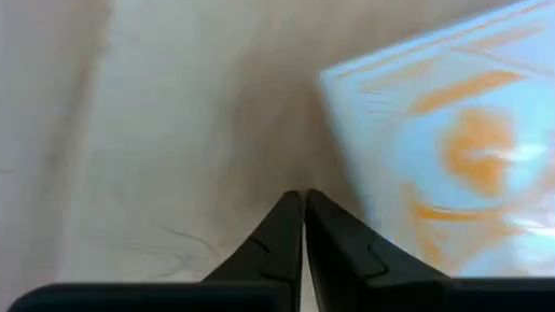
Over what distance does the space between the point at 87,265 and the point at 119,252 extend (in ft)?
0.039

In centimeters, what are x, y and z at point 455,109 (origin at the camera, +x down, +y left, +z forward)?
(-1.4, -5.2, 10.2)

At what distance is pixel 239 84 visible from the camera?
0.357ft

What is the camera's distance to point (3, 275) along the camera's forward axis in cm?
12.1

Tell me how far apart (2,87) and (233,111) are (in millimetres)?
73

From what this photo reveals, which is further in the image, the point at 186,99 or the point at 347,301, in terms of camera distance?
the point at 186,99

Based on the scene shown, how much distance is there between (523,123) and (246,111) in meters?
0.082

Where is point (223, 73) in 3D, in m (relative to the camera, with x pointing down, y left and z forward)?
(-0.025, 0.017, 0.108)

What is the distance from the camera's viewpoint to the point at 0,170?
11.3 centimetres

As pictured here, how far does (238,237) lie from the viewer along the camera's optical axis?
4.51 inches

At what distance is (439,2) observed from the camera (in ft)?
0.350

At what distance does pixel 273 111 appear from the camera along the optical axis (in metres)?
0.110

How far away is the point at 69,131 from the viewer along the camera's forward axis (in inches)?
4.30

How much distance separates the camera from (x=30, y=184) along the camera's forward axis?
0.113m

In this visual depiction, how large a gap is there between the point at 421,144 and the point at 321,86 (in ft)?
0.114

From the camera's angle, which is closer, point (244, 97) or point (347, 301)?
point (347, 301)

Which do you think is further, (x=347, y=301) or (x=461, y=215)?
(x=461, y=215)

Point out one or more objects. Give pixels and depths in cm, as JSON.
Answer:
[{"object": "picture card", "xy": [483, 154], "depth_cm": 10.4}]
